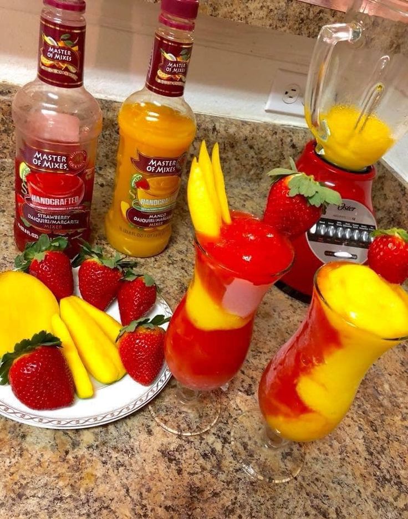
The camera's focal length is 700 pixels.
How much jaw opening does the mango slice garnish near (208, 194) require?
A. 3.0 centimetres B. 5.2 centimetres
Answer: A. 3.0 centimetres
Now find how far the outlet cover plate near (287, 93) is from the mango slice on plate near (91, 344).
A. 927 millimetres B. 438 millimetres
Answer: B. 438 millimetres
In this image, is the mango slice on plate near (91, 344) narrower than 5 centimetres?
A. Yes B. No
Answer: A. Yes
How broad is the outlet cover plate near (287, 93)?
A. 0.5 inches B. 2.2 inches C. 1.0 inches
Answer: B. 2.2 inches
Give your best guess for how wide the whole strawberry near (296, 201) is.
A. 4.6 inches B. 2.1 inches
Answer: B. 2.1 inches
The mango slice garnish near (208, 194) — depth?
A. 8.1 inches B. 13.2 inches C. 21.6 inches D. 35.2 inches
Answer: C. 21.6 inches
